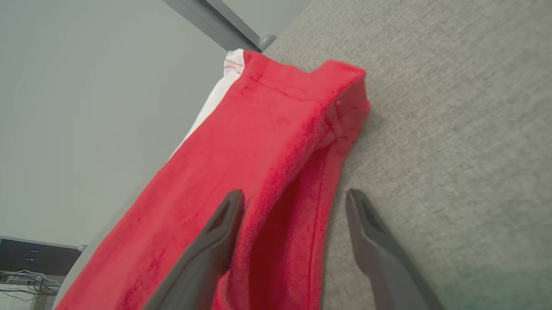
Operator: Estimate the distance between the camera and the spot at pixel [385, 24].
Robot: Looks like 129 millimetres.
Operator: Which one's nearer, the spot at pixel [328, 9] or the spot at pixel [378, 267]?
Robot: Should be the spot at pixel [378, 267].
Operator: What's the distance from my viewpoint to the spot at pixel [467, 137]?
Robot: I'd estimate 77 millimetres.
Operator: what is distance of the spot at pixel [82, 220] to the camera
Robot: About 866 millimetres from the camera.
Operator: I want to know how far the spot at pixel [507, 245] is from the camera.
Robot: Roughly 59 millimetres from the viewpoint.
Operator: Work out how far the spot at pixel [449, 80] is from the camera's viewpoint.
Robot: Roughly 90 millimetres from the viewpoint.
